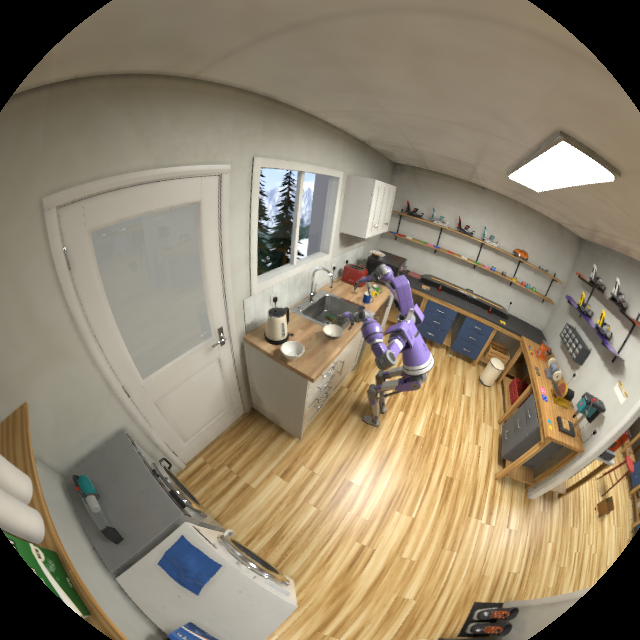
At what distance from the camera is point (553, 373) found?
4.975ft

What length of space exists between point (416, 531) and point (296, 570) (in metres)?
0.980

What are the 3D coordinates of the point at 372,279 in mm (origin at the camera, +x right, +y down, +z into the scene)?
(355, -274, 1513)

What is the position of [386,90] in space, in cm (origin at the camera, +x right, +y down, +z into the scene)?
(30.2, -104.1, 63.8)

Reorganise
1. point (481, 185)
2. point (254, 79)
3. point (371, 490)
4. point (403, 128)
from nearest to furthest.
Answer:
point (254, 79) < point (403, 128) < point (371, 490) < point (481, 185)

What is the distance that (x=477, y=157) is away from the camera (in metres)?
1.191

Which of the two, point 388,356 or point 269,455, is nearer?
point 388,356

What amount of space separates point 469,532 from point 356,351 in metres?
2.199

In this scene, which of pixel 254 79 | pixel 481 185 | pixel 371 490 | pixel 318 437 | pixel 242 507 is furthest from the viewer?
pixel 481 185

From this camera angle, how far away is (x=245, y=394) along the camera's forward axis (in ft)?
6.257

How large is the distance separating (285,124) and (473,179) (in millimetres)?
2493

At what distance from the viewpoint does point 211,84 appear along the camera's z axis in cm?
56.7

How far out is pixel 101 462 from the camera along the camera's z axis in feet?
2.124

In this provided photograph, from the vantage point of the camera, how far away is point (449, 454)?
1.790 m

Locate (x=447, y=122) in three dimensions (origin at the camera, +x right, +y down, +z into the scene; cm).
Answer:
(70.4, -109.1, 79.4)

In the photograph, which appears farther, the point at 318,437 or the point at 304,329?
the point at 318,437

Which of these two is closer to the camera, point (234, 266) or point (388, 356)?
point (388, 356)

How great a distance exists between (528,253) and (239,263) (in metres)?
3.705

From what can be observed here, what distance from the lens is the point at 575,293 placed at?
1.722m

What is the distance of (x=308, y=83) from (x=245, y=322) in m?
1.522

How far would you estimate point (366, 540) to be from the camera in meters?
1.143

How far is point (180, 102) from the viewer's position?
526 mm

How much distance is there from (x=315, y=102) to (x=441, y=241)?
9.171ft
